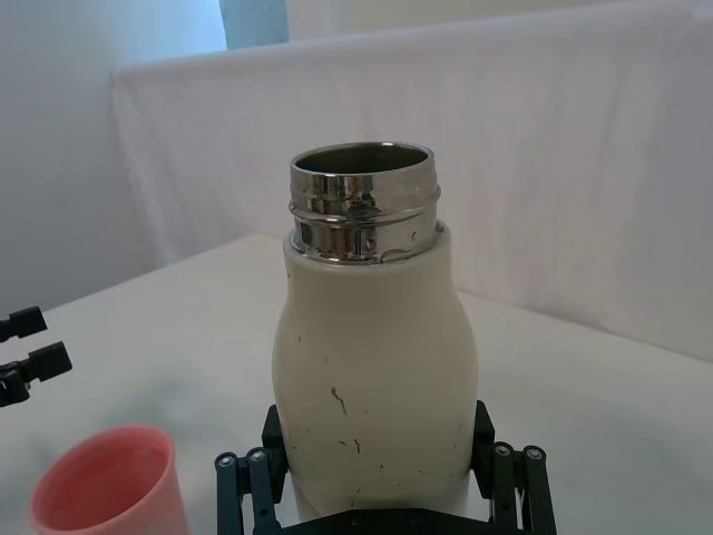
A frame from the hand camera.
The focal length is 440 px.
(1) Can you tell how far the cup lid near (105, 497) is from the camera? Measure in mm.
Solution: 251 mm or so.
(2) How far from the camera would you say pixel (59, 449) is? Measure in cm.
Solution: 35.3 cm or so.
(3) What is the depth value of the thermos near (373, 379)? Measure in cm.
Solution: It's about 11.8 cm away.
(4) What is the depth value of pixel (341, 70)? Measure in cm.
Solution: It's roughly 53.0 cm from the lens.
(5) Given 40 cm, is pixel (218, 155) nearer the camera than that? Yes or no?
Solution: No
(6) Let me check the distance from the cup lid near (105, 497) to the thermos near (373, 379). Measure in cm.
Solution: About 22.4 cm apart.
